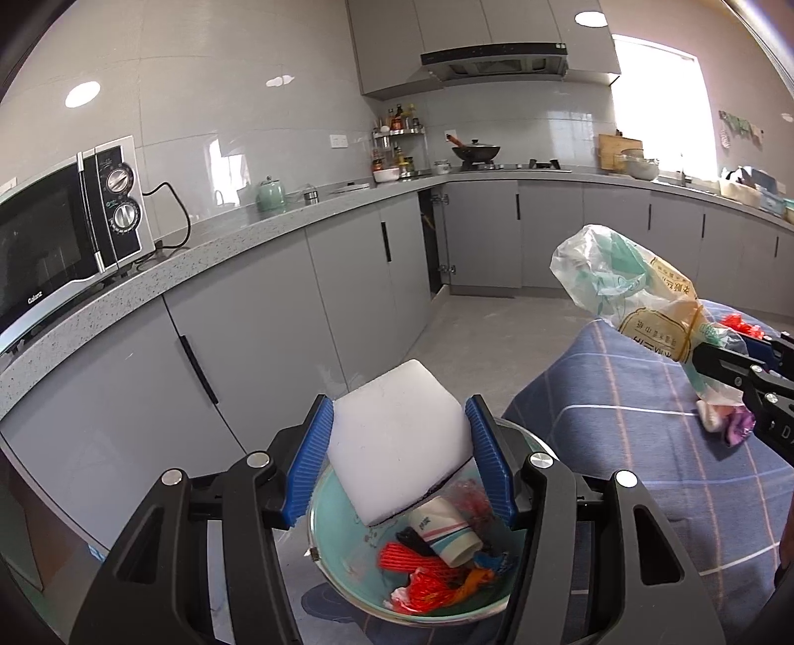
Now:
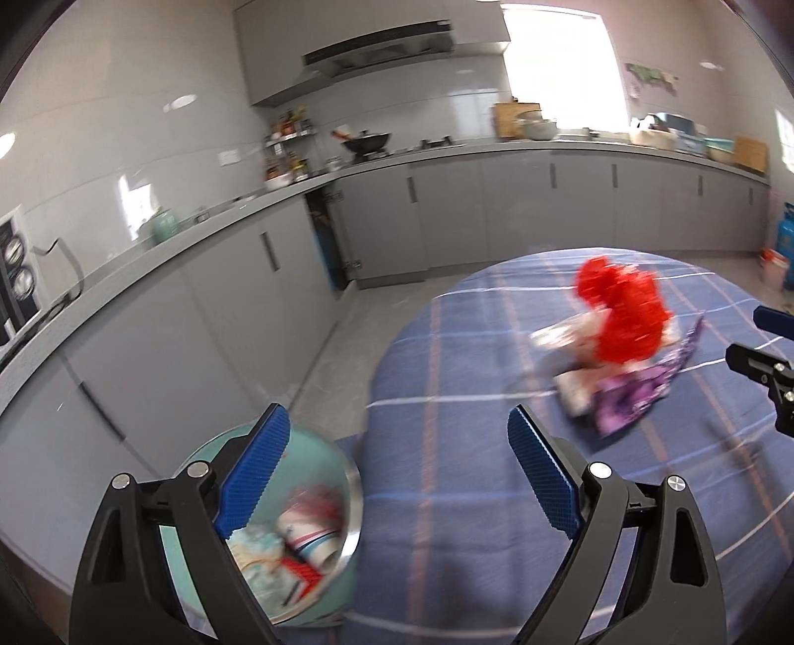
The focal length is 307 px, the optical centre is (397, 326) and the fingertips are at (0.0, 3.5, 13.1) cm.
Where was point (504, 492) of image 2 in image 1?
[676, 481]
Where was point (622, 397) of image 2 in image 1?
[739, 421]
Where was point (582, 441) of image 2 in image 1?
[711, 452]
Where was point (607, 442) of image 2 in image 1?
[727, 454]
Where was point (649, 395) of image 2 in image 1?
[751, 423]
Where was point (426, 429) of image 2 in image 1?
[619, 431]
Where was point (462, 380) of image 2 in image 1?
[633, 395]
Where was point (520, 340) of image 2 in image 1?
[665, 369]
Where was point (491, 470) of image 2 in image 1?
[666, 465]
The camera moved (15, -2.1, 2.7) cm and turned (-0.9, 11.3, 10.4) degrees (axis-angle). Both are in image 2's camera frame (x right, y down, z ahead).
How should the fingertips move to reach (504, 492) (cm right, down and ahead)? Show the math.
Match in image 1: (676, 481)
Lens distortion: too large to triangulate
Depth ≈ 16.7 cm
Right of the camera ≈ 6.9 cm
Down from the camera ≈ 10.7 cm
From the fingertips = (right, down, depth) - fingertips = (6.9, 10.7, 16.7) - (0.0, 3.5, 13.1) = (6.9, 7.2, 3.6) cm
Would closing now pinch that exact spot? no
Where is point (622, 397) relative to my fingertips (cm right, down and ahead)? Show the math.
Match in image 1: (739, 421)
Lens distortion: too large to triangulate
Depth ≈ 17.9 cm
Right of the camera ≈ 16.8 cm
Down from the camera ≈ 5.3 cm
From the fingertips = (right, down, depth) - fingertips = (16.8, 5.3, 17.9) - (0.0, 3.5, 13.1) = (16.8, 1.8, 4.8) cm
Would closing now pinch that exact spot? no
